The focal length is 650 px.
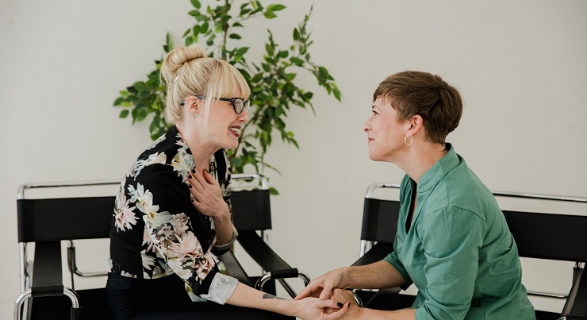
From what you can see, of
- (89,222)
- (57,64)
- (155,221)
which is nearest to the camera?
(155,221)

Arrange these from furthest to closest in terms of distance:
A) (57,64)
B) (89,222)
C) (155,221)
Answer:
(57,64) → (89,222) → (155,221)

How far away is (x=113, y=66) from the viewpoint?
3.11 metres

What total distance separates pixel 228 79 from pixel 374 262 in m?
0.83

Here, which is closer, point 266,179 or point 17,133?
point 266,179

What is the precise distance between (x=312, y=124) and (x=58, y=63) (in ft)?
4.14

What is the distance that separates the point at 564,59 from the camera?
3211mm

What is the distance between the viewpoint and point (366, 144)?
3346mm

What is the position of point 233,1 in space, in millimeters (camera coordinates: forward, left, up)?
(3105, 287, 756)

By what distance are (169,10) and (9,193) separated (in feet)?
3.84

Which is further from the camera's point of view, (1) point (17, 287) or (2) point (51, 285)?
(1) point (17, 287)

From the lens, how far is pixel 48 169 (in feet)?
10.3

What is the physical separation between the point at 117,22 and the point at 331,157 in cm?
125

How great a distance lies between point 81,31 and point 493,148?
83.0 inches

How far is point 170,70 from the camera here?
200cm

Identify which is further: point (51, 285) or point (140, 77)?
point (140, 77)

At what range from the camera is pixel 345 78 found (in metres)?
3.27

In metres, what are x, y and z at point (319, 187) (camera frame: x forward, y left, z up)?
(3.39, -0.13, -0.15)

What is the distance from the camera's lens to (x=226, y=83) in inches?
76.8

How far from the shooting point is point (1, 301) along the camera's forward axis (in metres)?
3.24

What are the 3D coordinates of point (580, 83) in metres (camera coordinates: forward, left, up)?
(3.21, -1.42, 0.38)

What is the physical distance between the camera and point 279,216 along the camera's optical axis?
3.40m

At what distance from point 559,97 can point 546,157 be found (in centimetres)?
31
